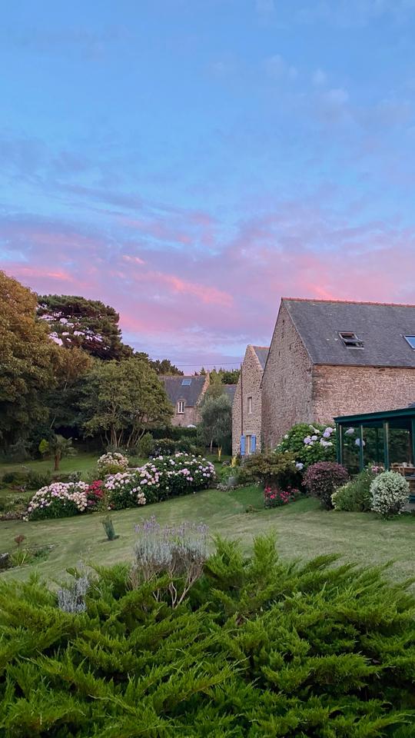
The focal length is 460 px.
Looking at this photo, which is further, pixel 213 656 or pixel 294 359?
pixel 294 359

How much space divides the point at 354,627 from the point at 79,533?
10743 mm

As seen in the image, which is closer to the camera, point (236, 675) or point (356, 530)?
point (236, 675)

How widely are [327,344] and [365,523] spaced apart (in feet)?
35.2

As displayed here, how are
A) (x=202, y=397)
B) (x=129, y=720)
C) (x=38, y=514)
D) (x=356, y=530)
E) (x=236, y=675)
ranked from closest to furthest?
1. (x=129, y=720)
2. (x=236, y=675)
3. (x=356, y=530)
4. (x=38, y=514)
5. (x=202, y=397)

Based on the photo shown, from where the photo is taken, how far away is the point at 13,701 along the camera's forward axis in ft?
7.22

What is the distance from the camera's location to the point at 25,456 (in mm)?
30141

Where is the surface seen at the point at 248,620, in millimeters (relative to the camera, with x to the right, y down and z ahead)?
(245, 1502, 2746)

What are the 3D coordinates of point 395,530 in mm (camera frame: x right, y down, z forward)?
(3425, 2935, 8391)

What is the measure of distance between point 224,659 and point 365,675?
0.75 meters

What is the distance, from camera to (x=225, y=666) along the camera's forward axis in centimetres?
242

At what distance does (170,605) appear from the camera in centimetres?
330

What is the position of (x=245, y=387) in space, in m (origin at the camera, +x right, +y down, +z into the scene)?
(2.27, 1.12, 27.42)

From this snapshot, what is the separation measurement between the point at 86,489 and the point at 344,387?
34.3 ft

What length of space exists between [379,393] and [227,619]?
1659 cm

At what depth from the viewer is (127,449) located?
32531 mm

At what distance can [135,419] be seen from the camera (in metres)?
33.2

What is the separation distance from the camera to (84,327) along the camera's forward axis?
41.6 meters

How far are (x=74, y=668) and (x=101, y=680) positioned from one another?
243 millimetres

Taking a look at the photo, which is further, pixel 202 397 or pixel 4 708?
pixel 202 397

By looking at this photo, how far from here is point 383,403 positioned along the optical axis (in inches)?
720

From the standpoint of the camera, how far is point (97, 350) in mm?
42625

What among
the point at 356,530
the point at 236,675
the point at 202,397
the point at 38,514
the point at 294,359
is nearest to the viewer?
the point at 236,675
